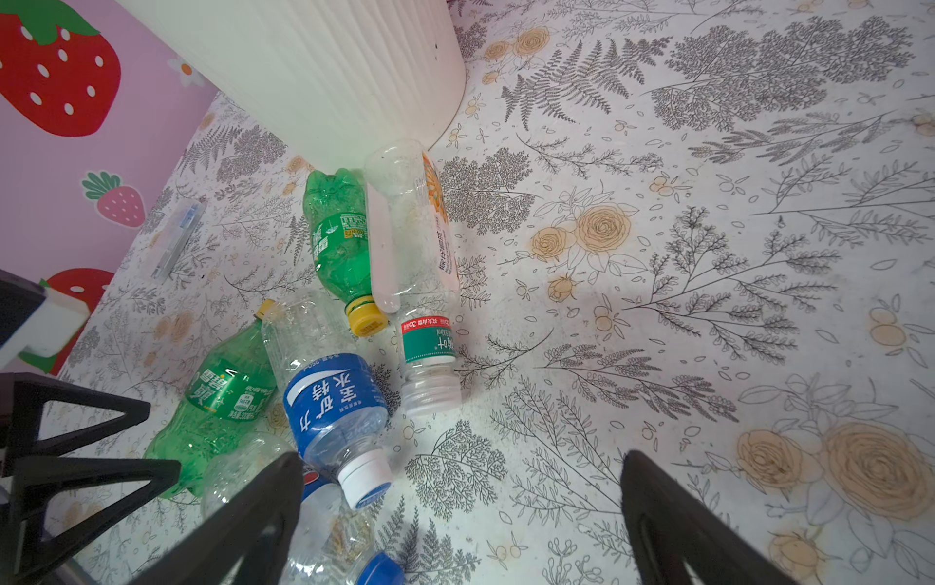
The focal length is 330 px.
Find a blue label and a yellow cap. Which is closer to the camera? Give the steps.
Blue label: at (332, 388), depth ≈ 22.2 cm
Yellow cap: at (368, 320), depth ≈ 25.9 cm
Depths: 22.2 < 25.9
Answer: blue label
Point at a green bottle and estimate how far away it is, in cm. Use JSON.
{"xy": [232, 386], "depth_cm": 27.2}
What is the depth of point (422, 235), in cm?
23.9
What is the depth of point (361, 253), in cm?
27.5
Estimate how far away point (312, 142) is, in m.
0.32
